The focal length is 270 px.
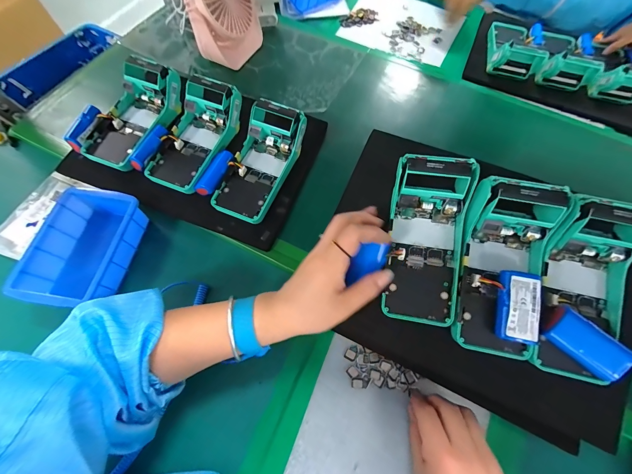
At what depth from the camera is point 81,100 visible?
463 millimetres

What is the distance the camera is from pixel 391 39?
58.4cm

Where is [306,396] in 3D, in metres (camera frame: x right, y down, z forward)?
(-0.010, 0.185, 0.315)

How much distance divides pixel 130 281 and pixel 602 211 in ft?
1.683

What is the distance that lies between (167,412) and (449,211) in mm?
375

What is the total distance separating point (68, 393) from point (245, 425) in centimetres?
18.4

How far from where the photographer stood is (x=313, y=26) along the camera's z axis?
0.591 meters

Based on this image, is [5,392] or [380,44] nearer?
[5,392]

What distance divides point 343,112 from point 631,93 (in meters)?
0.536

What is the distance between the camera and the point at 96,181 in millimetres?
433

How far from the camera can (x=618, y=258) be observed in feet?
0.858

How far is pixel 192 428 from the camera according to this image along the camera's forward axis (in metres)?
0.300

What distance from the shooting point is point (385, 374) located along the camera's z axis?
0.325 metres

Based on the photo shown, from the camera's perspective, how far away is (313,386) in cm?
32.0

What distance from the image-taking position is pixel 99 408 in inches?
8.21

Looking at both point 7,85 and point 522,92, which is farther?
point 7,85

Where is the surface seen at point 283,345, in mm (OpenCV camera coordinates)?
(-40, 134, 338)

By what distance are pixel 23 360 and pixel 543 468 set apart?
50.9 cm

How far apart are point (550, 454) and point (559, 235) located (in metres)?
0.250

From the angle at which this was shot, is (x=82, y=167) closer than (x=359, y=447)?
No

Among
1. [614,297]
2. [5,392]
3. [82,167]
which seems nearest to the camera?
[5,392]

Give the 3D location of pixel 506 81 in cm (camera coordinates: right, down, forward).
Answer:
(37.7, -30.9, 54.0)

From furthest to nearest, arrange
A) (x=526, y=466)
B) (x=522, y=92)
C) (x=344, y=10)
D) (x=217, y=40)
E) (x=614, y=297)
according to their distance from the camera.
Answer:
(x=344, y=10), (x=522, y=92), (x=217, y=40), (x=526, y=466), (x=614, y=297)
